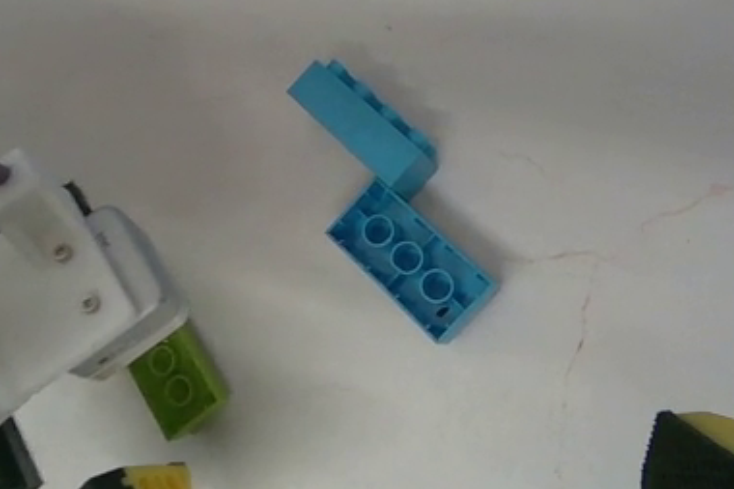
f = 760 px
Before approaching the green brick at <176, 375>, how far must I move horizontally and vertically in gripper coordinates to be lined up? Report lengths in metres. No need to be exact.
It's 0.04 m to the left and 0.16 m down in the gripper's frame.
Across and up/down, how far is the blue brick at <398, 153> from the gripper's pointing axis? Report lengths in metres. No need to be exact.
The in-plane displacement from the gripper axis to the blue brick at <398, 153> amounts to 0.05 m to the right and 0.06 m down.
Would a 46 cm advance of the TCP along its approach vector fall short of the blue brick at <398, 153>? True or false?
false
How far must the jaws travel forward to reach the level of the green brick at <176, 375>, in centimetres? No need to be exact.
About 19 cm, forward only.
